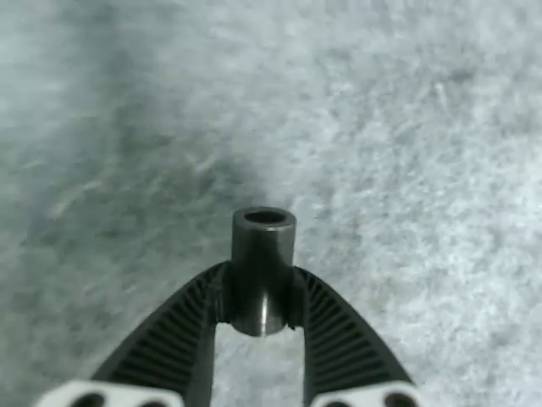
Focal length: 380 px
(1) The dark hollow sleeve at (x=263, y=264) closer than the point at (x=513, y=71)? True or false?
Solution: true
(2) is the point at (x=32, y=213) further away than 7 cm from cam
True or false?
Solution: true
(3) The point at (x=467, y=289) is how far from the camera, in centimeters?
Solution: 13.9
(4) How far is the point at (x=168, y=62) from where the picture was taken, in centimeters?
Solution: 14.4
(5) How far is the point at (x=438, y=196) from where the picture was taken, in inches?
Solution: 5.4
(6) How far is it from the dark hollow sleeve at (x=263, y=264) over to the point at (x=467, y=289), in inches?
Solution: 3.1
